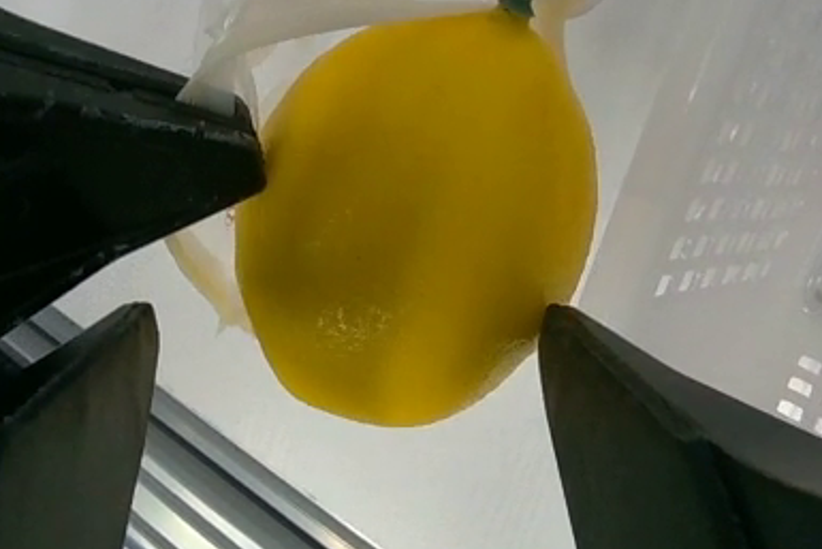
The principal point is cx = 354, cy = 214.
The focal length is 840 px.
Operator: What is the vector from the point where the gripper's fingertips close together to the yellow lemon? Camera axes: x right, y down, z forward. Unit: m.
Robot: (0.012, -0.017, -0.014)
